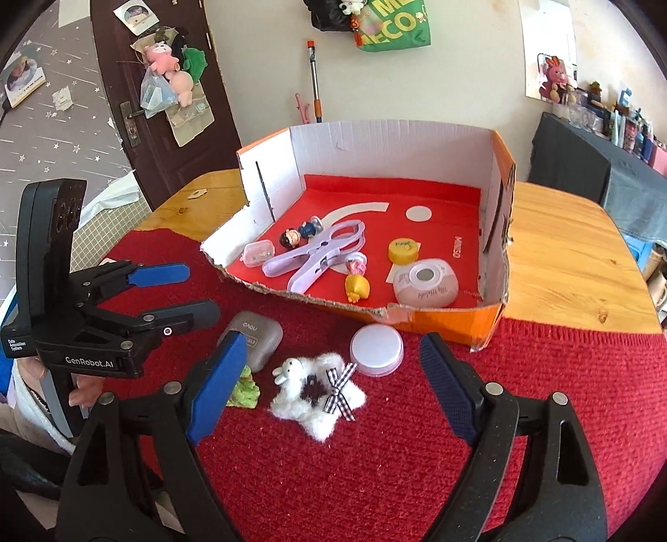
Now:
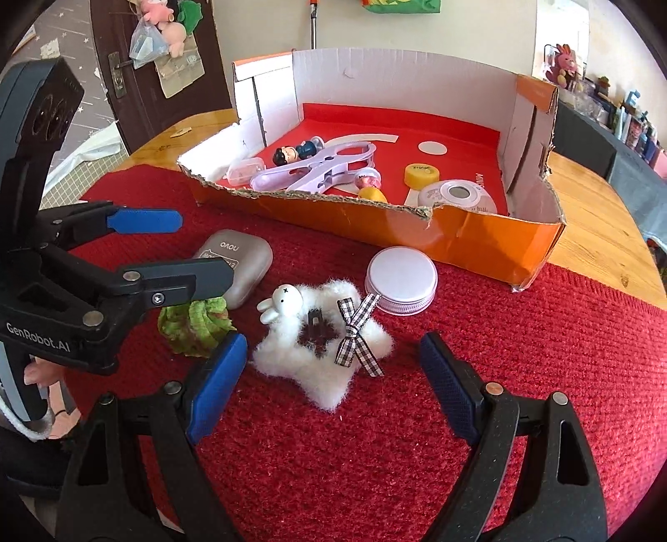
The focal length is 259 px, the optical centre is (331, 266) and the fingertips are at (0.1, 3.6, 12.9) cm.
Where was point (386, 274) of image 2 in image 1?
[363, 347]
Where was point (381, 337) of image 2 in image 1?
[357, 393]
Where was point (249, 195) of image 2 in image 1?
[261, 290]
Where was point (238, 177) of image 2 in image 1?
[252, 261]
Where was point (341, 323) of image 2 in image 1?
[328, 385]
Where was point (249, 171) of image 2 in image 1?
[261, 254]
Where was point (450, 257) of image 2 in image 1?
[415, 330]
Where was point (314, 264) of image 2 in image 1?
[312, 338]
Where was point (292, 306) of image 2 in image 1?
[295, 374]
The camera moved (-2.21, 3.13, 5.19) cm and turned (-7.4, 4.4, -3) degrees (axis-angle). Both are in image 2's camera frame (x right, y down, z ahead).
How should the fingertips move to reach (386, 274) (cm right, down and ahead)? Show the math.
Same point in image 1: (363, 347)
Lens distortion: small
With the camera's turn undone = (363, 347) rotated by (7.4, -4.4, 3) degrees = (339, 312)
Shift in x = 339 - 386 = -47 px
Pixels from centre = 339 - 331 = 8 px
Depth = (focal length · move right - pixels from centre · move ahead) / shift = (259 · (-2.21) - 8 · 5.19) / (-47) = (-572.39 - 41.52) / (-47) = -613.91 / (-47) = 13.1 cm
Right of the camera = (x - centre x) · depth / focal length = (386 - 331) · 13.1 / 259 = 2.8 cm
Down from the camera = (y - centre y) · depth / focal length = (274 - 266) · 13.1 / 259 = 0.4 cm
From the fingertips = (right, down, depth) - fingertips = (2.8, 0.4, 13.1) - (0.1, 3.6, 12.9) = (2.7, -3.2, 0.2) cm
Is that point where the fingertips would close? no
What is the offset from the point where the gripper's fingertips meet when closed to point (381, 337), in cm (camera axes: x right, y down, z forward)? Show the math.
Same point in image 1: (357, 393)
Lens distortion: small
With the camera's turn undone = (357, 393) rotated by (7.4, -4.4, 3) degrees = (331, 354)
Shift in x = 331 - 381 = -50 px
Pixels from centre = 331 - 331 = 0 px
Depth = (focal length · move right - pixels from centre · move ahead) / shift = (259 · (-2.21) - 0 · 5.19) / (-50) = (-572.39 - 0) / (-50) = -572.39 / (-50) = 11.4 cm
Right of the camera ≈ 2.3 cm
Down from the camera ≈ 3.3 cm
From the fingertips = (right, down, depth) - fingertips = (2.3, 3.3, 11.4) - (0.1, 3.6, 12.9) = (2.2, -0.3, -1.5) cm
Is that point where the fingertips would close? maybe
